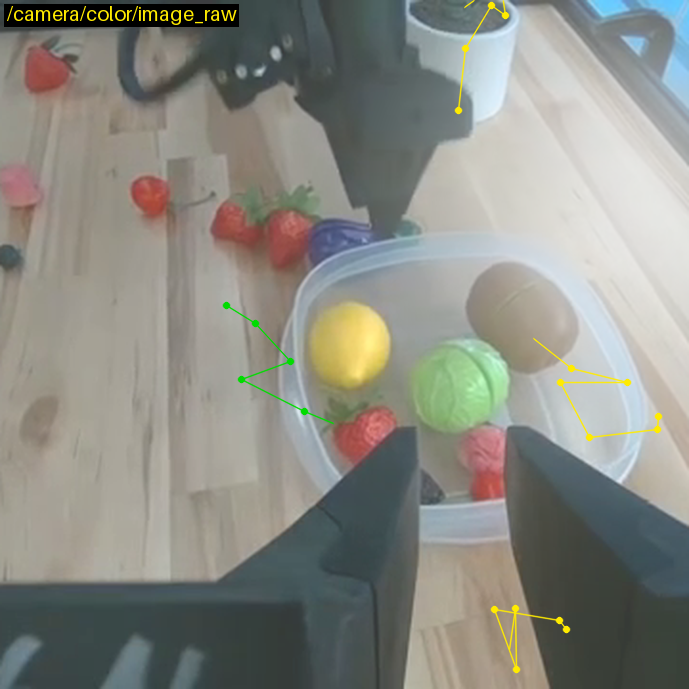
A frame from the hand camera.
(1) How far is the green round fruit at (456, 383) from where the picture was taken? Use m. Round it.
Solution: Estimated at 0.31 m.
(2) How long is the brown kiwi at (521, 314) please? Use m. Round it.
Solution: Roughly 0.06 m.
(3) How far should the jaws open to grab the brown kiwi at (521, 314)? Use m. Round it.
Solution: The brown kiwi at (521, 314): about 0.04 m.
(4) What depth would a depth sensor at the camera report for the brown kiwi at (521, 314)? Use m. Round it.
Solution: The brown kiwi at (521, 314) sits about 0.32 m away.
